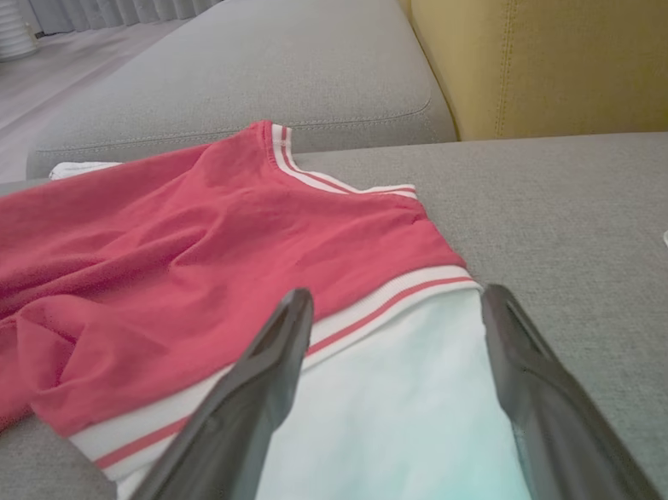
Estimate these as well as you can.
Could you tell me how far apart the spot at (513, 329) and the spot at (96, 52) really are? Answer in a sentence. They're about 3257mm apart.
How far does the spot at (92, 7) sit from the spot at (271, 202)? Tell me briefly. Estimated: 4066mm.
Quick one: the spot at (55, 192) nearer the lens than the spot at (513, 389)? no
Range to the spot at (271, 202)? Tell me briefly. Roughly 233mm.
